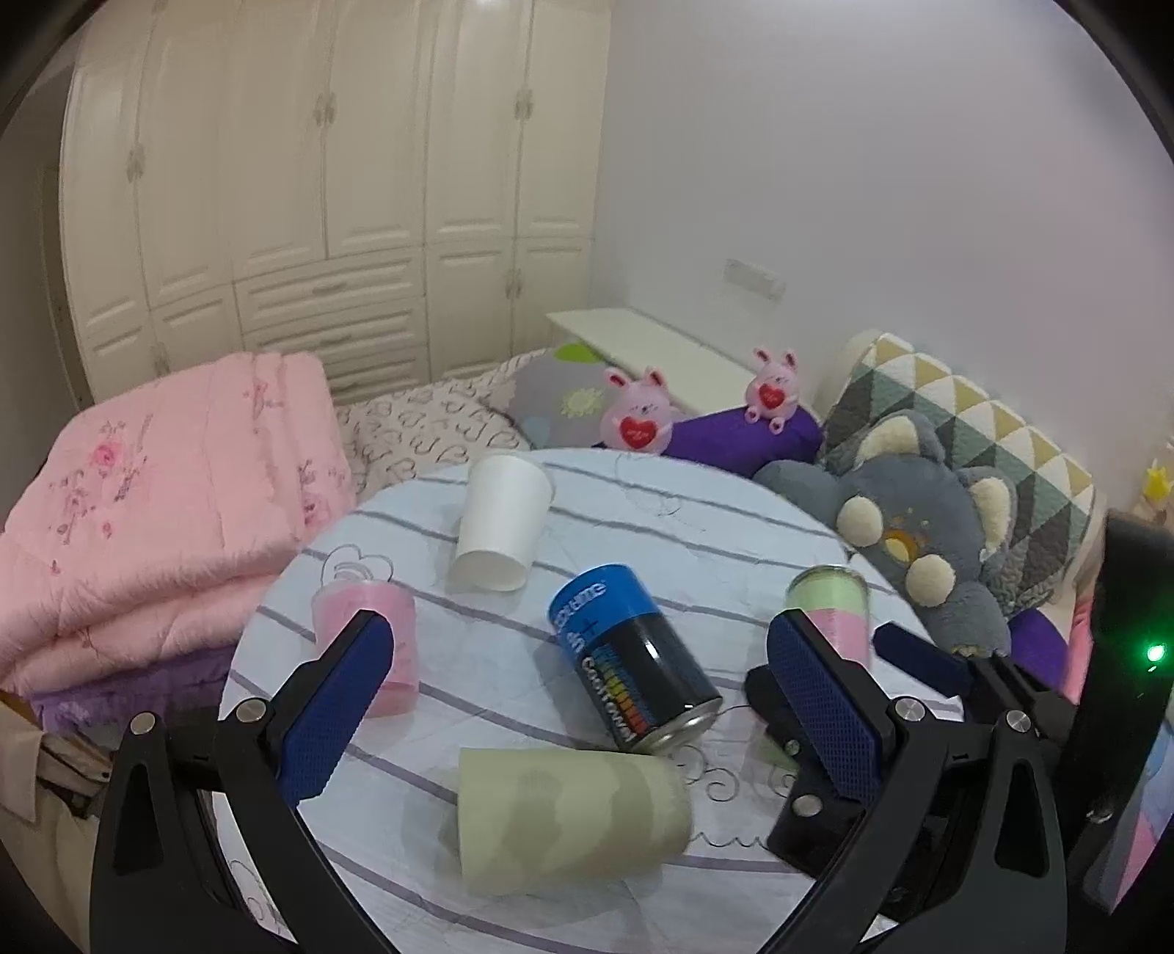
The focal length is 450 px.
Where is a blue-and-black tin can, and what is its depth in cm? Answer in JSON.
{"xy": [650, 690], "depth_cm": 21.1}
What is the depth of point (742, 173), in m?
1.101
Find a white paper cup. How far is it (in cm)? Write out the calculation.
Position in the image: (511, 492)
Opposite edges: (490, 589), (517, 456)
Size in pixels = √((517 − 490)² + (589 − 456)²) = 136 px
Real size ≈ 10.0 cm
Distance = focal length × real size ÷ size in pixels = 450 × 10.0 ÷ 136 = 33.1 cm
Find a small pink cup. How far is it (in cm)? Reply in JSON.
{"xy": [336, 604], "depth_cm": 22.6}
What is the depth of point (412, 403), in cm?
138.0
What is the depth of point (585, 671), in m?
0.239
